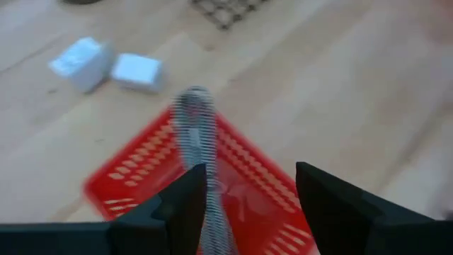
breadth of the white plug block at (x=82, y=64)	0.048 meters
